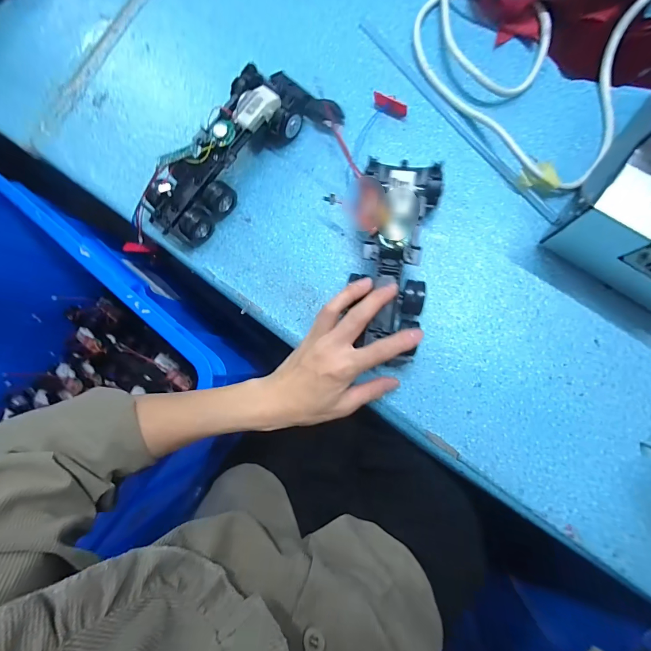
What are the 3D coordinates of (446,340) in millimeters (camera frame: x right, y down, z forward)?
(117, 14, 315)

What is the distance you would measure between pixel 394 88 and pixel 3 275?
691 millimetres

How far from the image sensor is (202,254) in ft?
1.18

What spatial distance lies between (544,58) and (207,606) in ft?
1.78

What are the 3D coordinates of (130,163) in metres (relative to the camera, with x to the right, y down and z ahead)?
(-0.229, -0.191, 0.384)

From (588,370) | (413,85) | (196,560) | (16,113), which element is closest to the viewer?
(196,560)

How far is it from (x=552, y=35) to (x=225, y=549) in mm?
552

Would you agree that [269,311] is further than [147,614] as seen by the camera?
Yes

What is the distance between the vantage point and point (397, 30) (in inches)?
13.77

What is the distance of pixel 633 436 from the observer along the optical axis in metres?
0.28

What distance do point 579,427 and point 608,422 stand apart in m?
0.02

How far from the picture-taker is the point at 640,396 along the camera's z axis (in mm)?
286

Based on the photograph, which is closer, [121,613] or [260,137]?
[121,613]

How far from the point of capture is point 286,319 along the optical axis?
1.115 ft

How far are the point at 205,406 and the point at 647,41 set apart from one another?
1.675 feet

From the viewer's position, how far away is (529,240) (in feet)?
1.03

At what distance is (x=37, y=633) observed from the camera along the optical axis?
138 millimetres

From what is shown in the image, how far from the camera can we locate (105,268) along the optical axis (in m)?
0.42

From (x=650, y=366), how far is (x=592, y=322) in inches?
2.32

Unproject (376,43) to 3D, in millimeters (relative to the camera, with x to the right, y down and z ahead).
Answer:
(55, -304, 352)

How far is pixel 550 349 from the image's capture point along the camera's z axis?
302mm

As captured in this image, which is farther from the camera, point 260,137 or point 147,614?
point 260,137

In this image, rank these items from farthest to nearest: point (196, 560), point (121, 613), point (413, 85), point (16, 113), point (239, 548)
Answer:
point (16, 113) → point (413, 85) → point (239, 548) → point (196, 560) → point (121, 613)
